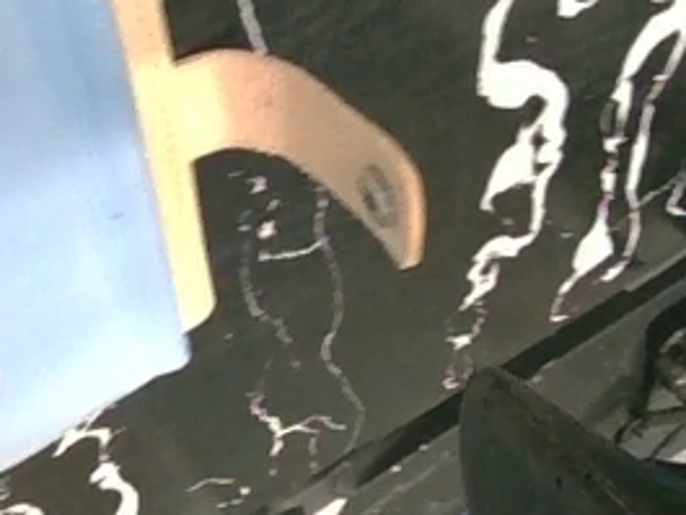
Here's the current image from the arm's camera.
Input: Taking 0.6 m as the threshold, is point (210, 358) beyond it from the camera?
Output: no
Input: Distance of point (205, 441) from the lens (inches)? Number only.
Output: 10.5
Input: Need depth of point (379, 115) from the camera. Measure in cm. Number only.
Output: 22.6
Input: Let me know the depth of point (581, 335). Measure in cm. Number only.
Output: 35.3
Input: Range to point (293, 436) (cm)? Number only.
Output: 29.0
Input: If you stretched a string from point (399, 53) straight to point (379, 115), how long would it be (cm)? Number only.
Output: 1.4
